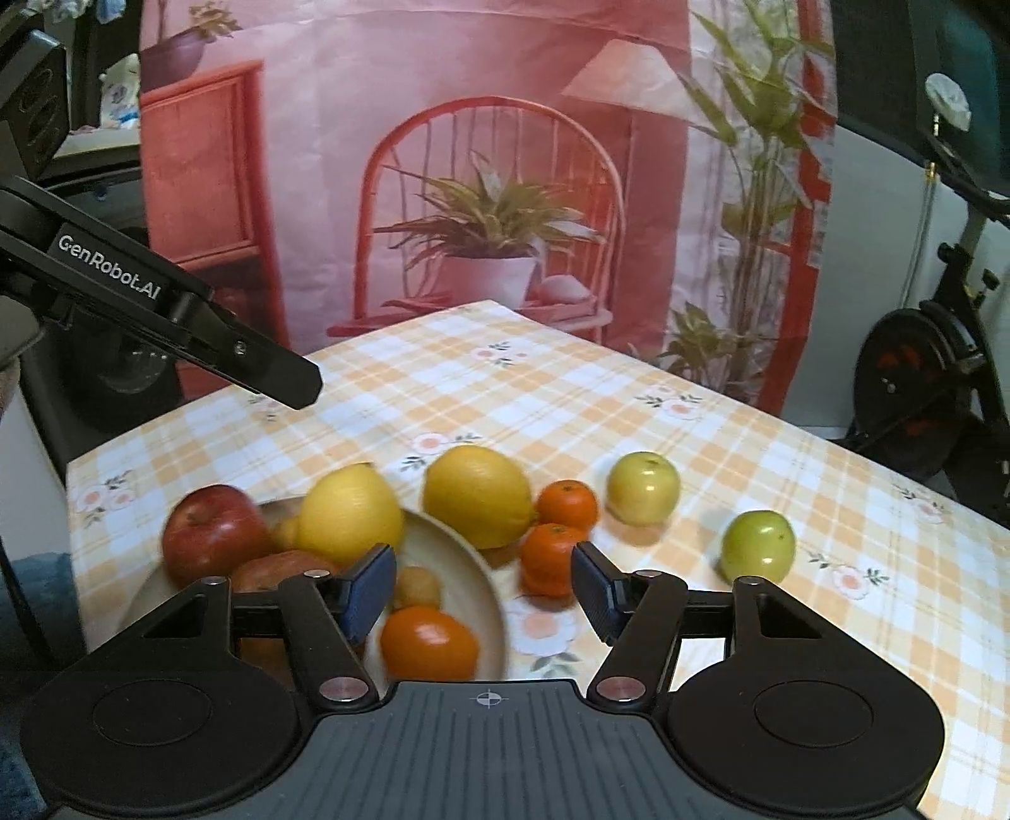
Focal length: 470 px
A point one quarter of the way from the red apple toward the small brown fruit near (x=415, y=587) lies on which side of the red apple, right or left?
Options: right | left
right
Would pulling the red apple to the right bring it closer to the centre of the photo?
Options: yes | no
yes
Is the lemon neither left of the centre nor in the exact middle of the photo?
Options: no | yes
no
